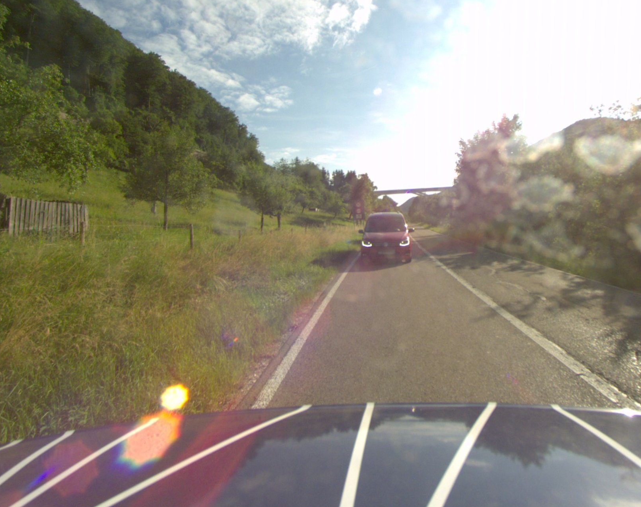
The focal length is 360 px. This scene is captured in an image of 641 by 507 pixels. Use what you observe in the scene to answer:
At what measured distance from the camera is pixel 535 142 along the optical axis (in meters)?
23.5

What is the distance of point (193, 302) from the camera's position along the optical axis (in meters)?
6.60

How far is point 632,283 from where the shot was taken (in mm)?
6783

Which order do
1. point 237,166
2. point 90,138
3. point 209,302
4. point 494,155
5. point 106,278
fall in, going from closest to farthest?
point 106,278, point 209,302, point 90,138, point 494,155, point 237,166

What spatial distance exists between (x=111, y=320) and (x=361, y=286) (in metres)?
5.49

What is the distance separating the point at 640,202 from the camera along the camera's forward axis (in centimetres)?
841

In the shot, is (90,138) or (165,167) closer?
(90,138)

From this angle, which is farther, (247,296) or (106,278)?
(247,296)

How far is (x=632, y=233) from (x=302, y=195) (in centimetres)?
5431

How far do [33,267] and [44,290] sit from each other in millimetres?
1021

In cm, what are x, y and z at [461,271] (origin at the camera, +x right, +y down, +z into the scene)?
(428, 56, 1033)

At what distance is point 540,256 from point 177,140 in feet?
56.7

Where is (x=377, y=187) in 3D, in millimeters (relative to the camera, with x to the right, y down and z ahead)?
(12798, -14279, 75628)

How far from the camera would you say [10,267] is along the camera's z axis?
635cm

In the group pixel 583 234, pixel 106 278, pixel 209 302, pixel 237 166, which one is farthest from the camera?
pixel 237 166

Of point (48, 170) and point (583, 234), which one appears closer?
point (48, 170)

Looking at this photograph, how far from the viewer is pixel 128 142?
62.7m

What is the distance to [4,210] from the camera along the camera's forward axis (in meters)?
9.44

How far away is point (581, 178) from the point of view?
53.4 ft

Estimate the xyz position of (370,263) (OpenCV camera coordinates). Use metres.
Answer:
(1.96, 0.38, 13.42)

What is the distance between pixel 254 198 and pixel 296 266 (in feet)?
48.9

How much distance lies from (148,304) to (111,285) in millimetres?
705

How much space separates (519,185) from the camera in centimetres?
1614
